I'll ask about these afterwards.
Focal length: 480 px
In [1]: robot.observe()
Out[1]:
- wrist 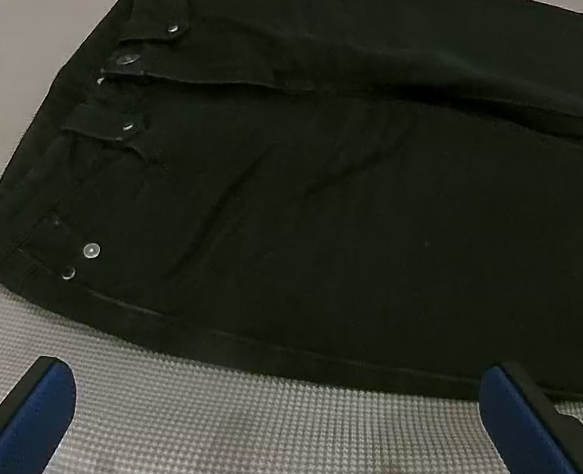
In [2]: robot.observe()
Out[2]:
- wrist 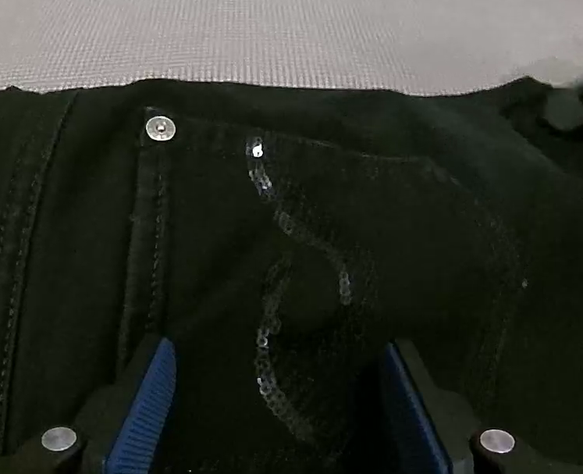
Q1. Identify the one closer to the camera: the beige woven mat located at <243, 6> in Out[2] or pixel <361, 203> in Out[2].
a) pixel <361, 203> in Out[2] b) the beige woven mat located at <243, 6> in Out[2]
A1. a)

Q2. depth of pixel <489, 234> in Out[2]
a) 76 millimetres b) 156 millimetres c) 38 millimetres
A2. b)

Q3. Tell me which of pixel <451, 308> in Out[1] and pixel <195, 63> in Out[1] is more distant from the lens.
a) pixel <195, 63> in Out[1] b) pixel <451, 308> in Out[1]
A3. a)

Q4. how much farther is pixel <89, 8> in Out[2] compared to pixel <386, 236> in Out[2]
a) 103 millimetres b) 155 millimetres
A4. a)

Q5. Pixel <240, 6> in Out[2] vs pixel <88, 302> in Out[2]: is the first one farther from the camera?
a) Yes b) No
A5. a)

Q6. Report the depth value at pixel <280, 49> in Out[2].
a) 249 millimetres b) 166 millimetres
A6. a)

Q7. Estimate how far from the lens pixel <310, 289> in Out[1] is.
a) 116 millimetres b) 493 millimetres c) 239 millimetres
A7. c)

